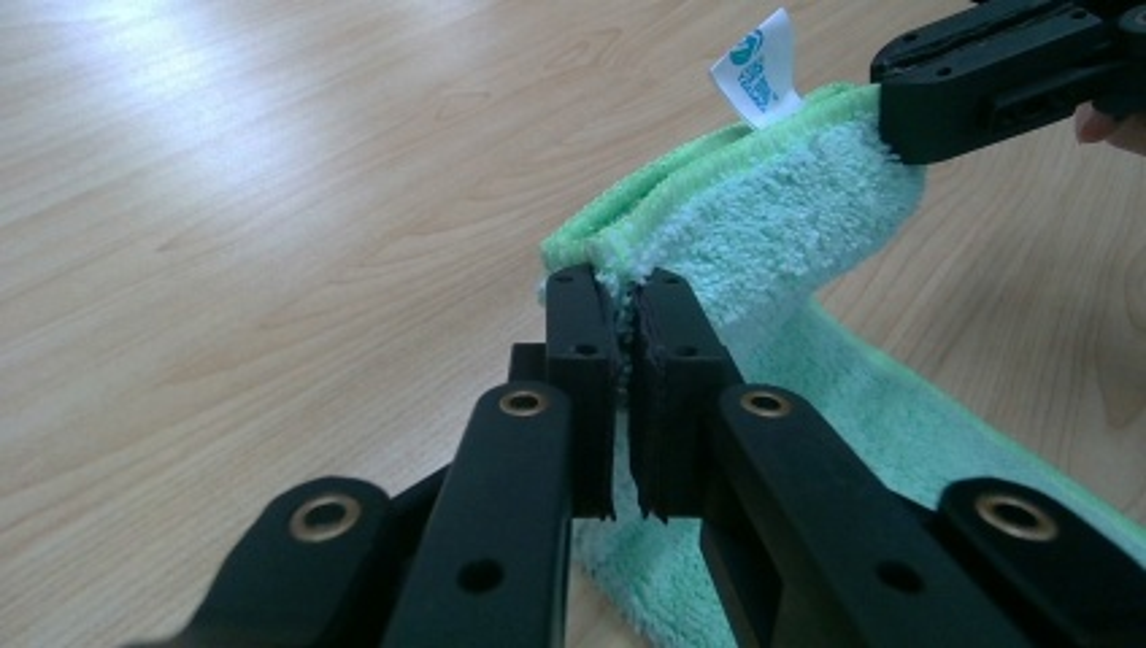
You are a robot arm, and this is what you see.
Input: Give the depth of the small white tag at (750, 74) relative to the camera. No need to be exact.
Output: Roughly 0.12 m from the viewpoint.
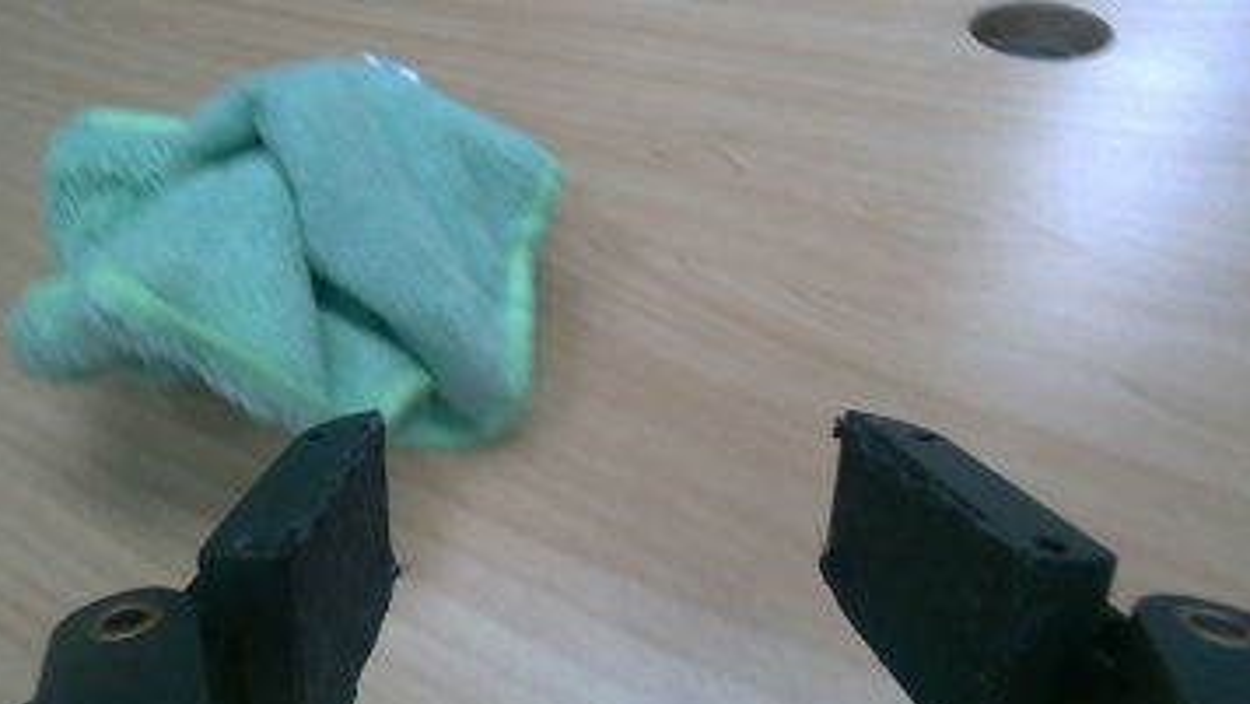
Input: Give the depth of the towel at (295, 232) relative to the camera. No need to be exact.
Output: Roughly 0.18 m from the viewpoint.
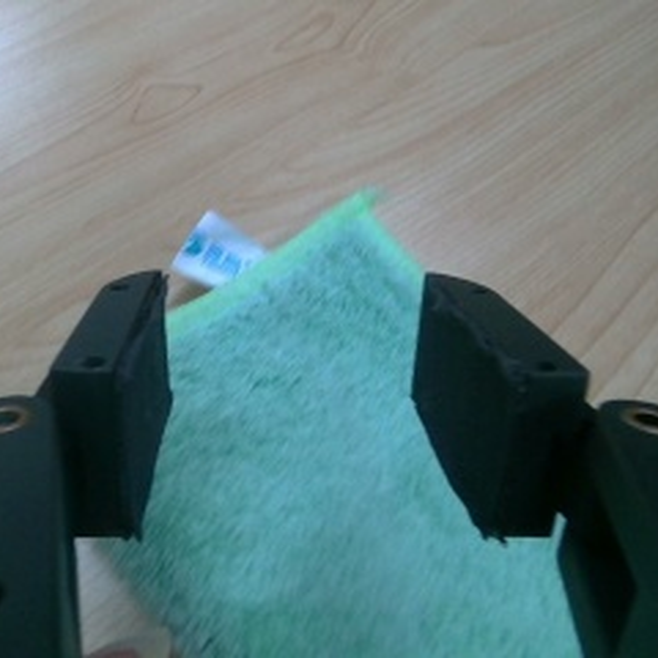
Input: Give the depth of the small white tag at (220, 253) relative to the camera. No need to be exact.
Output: Roughly 0.18 m from the viewpoint.
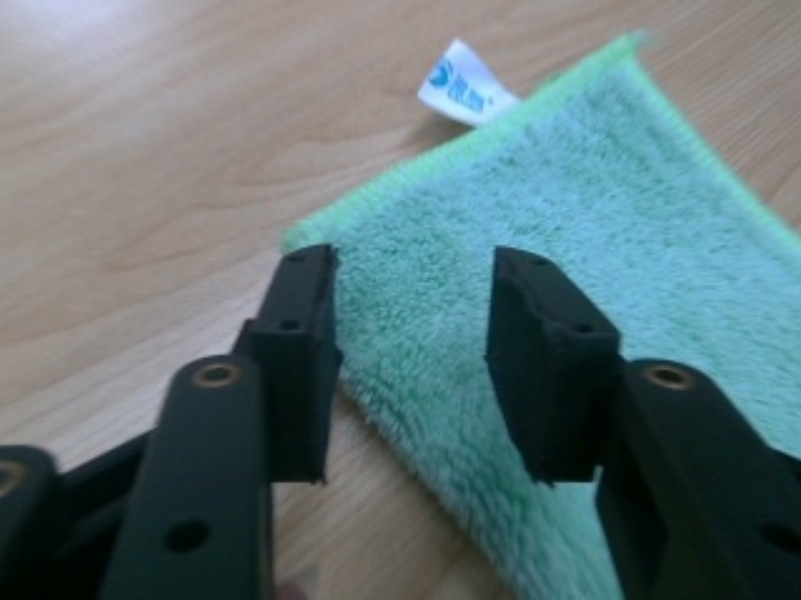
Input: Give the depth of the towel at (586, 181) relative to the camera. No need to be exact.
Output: Roughly 0.15 m from the viewpoint.
